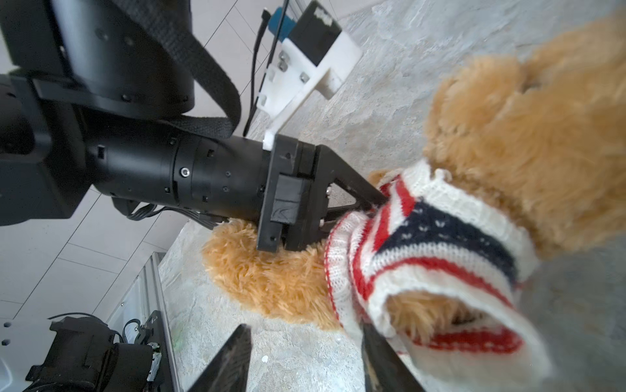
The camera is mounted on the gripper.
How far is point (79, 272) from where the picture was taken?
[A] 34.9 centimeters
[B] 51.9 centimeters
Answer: B
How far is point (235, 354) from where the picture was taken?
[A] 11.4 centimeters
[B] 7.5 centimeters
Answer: B
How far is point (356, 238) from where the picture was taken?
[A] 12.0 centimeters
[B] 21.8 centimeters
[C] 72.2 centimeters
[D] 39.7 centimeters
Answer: A
